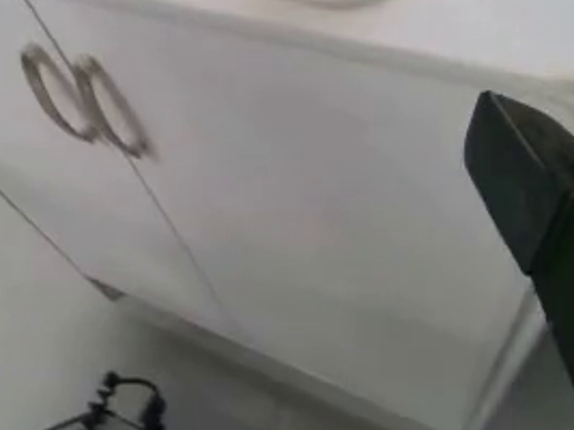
Measure point [80, 338] to point [170, 375], straight line. [centimeters] Just the number.
16.0

How far into the scene is point [491, 69], counting from the camera, in centimeters? Just the number.
30.5

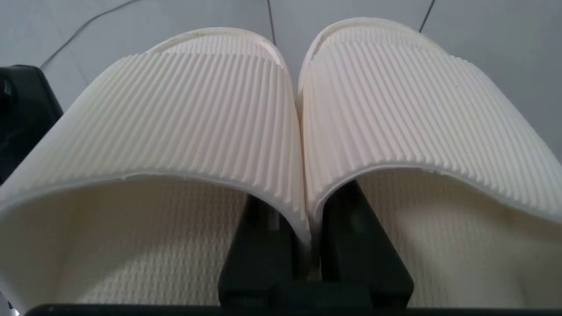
Measure point [375, 53] to point [402, 63], straight line. [centimeters] Just the number.
1.8

How far into the scene is point [375, 53], counting from the camera, in centimeters? Just the number.
13.7

